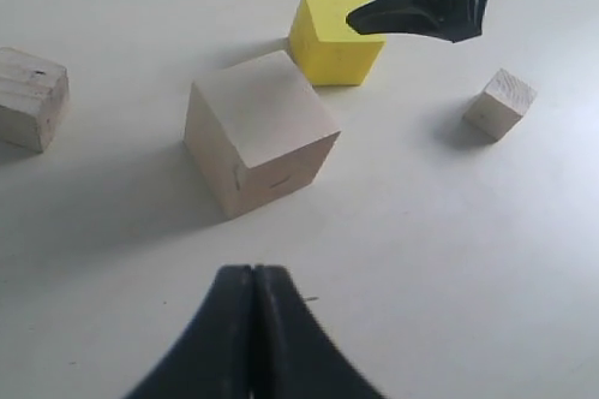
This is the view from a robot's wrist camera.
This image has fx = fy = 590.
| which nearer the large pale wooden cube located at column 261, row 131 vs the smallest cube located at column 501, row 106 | The large pale wooden cube. |
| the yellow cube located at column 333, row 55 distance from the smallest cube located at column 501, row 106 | 153 millimeters. |
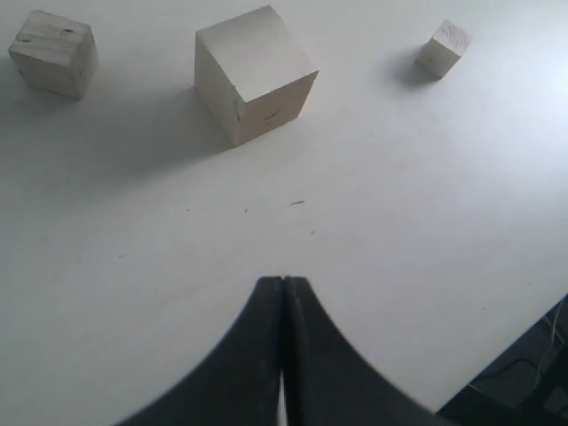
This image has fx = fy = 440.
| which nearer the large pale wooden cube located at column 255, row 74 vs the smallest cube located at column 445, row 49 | The large pale wooden cube. |
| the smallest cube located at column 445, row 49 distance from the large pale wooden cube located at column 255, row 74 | 239 millimeters. |
